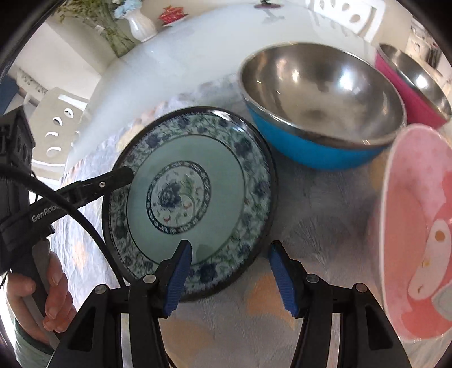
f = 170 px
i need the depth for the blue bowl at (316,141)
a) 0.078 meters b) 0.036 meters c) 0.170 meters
a
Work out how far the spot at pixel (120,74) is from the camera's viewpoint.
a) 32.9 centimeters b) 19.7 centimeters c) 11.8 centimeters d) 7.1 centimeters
a
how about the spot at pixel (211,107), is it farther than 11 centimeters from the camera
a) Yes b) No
a
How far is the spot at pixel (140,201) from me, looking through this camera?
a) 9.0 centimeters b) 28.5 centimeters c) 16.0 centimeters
c
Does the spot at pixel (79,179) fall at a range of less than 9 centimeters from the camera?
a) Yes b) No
b
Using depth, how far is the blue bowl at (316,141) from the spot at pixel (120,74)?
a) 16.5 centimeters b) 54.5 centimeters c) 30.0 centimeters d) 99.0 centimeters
b
